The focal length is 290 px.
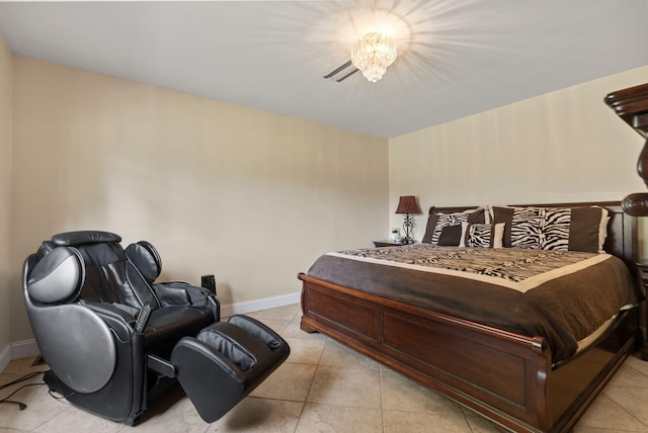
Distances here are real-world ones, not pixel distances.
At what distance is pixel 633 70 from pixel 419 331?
3050mm

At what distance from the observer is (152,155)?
2.84 metres

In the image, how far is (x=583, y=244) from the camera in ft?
8.27

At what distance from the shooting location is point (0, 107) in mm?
2066

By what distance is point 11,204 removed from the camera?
2281mm

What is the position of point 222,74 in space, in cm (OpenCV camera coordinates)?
(-92, -128, 263)

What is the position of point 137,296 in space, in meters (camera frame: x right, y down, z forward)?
(-1.37, 0.59, 2.13)

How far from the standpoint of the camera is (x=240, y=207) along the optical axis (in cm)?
337

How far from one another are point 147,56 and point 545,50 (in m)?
3.14

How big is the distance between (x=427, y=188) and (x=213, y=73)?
3144 mm

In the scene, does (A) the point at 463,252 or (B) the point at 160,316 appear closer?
(B) the point at 160,316

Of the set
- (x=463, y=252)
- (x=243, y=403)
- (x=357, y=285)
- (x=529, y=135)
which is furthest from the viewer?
(x=529, y=135)

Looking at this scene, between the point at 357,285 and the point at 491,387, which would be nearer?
the point at 491,387

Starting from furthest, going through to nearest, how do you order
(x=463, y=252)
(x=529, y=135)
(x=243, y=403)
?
(x=529, y=135) > (x=463, y=252) > (x=243, y=403)

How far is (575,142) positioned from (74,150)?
4685 millimetres

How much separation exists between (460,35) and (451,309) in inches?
74.2

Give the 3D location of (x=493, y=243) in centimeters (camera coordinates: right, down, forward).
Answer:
(172, 27, 296)

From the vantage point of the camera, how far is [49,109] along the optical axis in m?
2.42

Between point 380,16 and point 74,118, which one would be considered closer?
point 380,16

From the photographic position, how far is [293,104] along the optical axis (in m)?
3.34

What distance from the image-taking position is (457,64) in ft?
8.14

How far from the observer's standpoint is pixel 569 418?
144 cm

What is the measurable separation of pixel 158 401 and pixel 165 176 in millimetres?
1977
